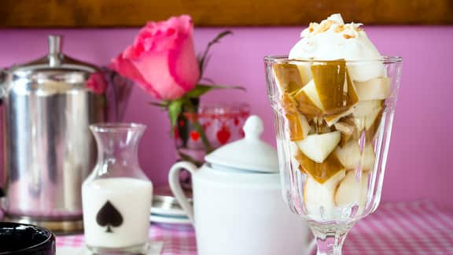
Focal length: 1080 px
check: width of the pear chunk at 322,194 < 4 centimetres? True or false?
=> True.
For my depth test, please say which of the white saucer at 169,219 and the pear chunk at 322,194 is the farther object.
=> The white saucer.
The teapot lid at 247,151 width in cm? Write numbers in words.
=> Five centimetres.
I need the width of the layered dessert in glass. Measure in cm. Write numbers in words.
=> Eight centimetres.
real length of the metal canister lid at 55,66 in cm? Write numbers in words.
=> Eight centimetres.
